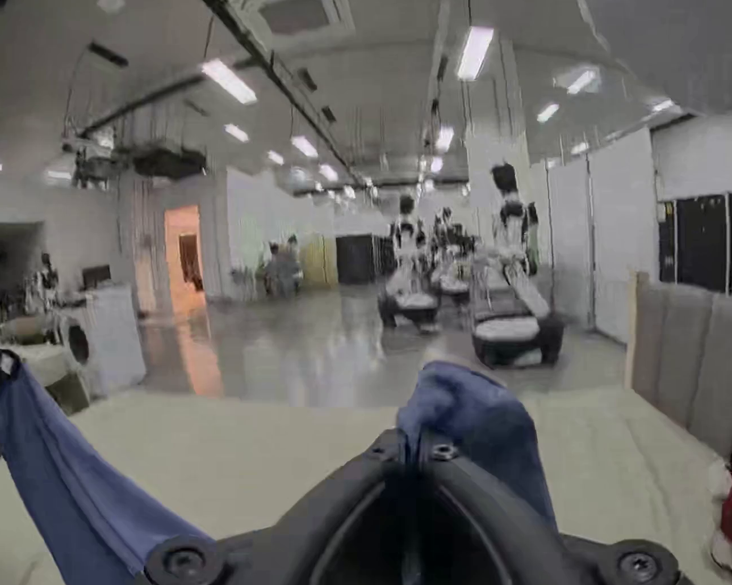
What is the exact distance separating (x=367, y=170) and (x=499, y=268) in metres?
6.967

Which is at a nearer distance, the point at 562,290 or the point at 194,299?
the point at 562,290

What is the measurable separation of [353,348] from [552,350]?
1.908 metres

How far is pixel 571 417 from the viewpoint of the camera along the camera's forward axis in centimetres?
70.5

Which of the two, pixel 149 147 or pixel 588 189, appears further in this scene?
pixel 149 147

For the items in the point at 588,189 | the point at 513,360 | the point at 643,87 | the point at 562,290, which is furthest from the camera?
the point at 643,87

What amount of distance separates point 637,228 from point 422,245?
7.576 ft

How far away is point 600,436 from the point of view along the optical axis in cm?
58.4

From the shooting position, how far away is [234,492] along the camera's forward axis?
57.9 cm

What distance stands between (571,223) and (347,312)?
11.476ft

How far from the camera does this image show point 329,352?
321.6 cm

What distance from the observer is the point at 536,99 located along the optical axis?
622.7 centimetres

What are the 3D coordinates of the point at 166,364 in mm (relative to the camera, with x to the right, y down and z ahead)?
(-2170, 746, 3033)

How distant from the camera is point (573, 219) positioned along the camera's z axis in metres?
2.946

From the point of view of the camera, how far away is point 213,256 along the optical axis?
6957 mm

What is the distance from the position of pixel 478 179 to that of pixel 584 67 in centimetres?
402.5

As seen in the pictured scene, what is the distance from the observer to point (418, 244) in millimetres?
3669

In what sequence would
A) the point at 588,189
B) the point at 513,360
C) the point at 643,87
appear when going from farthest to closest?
the point at 643,87 → the point at 588,189 → the point at 513,360

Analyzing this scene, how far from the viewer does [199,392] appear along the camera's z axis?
7.629 feet

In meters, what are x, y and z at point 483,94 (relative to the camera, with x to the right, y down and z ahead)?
(2.094, -3.806, 5.090)

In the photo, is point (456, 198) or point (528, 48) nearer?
point (528, 48)

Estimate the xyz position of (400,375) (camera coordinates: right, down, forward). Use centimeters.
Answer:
(25.4, 64.6, 242.4)

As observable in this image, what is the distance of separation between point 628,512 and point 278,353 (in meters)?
3.301
